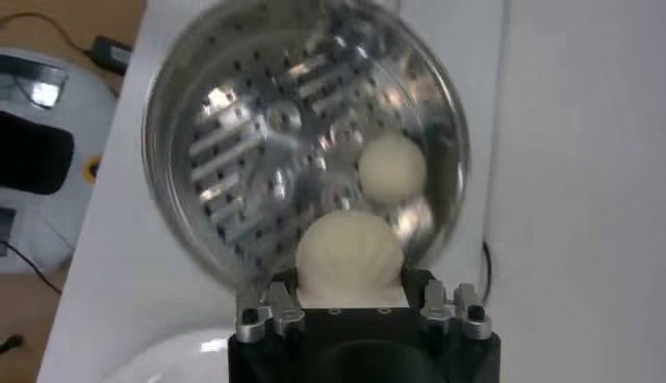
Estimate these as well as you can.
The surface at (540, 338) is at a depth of 0.584 meters.
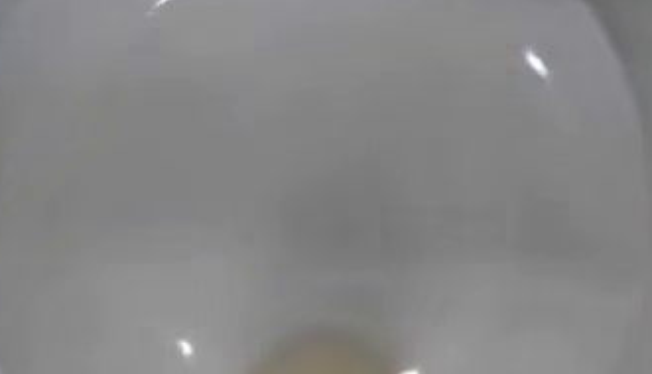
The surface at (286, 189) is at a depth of 0.312 meters.
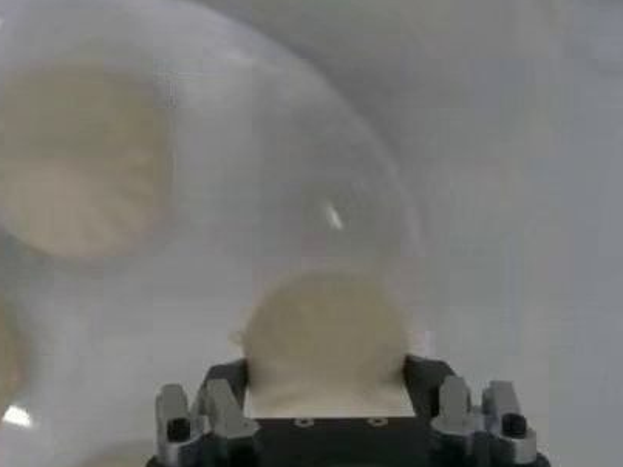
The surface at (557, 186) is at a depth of 0.328 meters.
